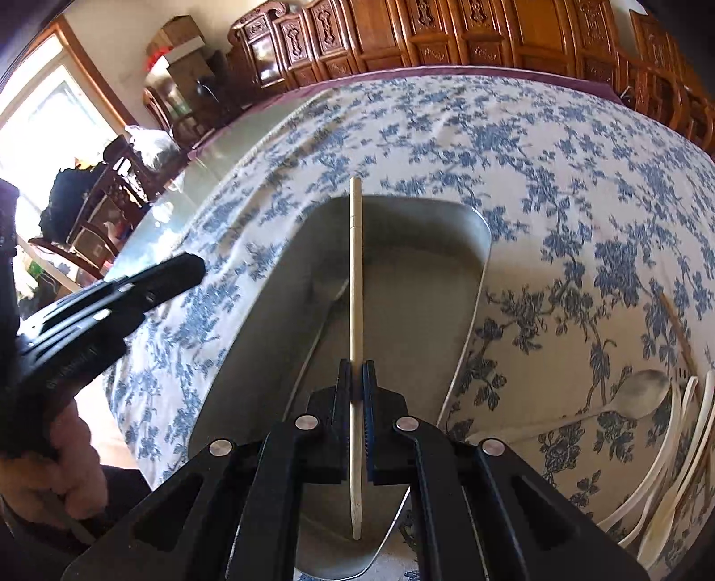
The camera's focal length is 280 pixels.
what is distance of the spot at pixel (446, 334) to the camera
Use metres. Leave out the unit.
0.167
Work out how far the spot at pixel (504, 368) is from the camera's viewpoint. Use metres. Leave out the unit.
0.145
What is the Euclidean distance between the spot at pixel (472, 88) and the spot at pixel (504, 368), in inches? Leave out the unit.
18.6
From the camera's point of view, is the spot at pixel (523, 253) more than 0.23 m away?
No
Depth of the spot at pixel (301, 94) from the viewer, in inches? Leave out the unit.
40.7
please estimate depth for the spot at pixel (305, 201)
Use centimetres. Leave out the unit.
29.2
